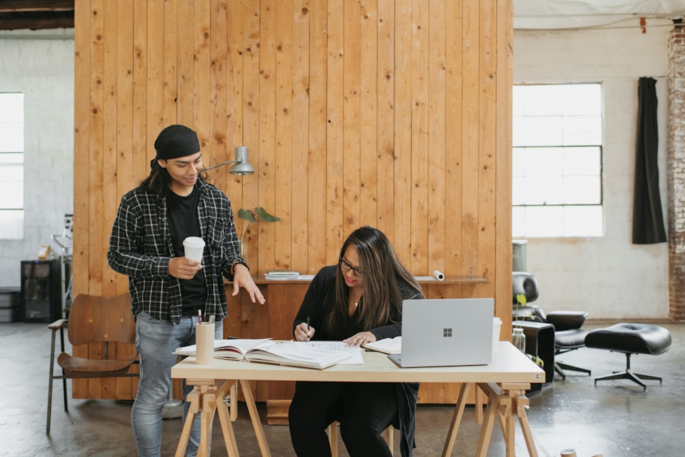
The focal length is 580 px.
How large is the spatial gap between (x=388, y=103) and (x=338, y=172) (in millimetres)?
606

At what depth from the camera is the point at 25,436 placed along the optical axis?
349 cm

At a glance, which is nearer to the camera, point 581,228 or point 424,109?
point 424,109

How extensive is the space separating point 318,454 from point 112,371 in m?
1.86

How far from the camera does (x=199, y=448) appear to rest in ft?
6.63

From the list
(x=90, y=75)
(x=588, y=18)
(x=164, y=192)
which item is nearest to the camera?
(x=164, y=192)

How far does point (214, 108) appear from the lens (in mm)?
4117

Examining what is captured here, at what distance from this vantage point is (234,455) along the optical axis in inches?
86.1

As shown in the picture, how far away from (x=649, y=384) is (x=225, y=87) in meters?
4.11

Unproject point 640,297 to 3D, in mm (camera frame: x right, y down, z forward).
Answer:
(4128, 948, 7965)

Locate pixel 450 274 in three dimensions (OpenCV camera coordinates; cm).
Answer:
(77, 33, 409)

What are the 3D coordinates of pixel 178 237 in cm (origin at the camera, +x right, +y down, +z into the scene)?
(-74, 4, 259)

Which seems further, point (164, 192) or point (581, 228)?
point (581, 228)

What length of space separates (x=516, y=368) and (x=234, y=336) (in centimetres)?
254

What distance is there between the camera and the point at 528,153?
826 cm

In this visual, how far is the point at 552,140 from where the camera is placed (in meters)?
8.23

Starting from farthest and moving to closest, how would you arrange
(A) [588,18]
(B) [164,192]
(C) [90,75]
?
(A) [588,18] > (C) [90,75] > (B) [164,192]

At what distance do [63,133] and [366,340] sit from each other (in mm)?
8072

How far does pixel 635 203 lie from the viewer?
7859mm

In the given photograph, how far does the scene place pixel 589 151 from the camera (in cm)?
816

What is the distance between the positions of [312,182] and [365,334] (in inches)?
77.1

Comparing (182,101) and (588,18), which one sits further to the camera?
(588,18)

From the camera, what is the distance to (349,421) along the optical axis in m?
2.24
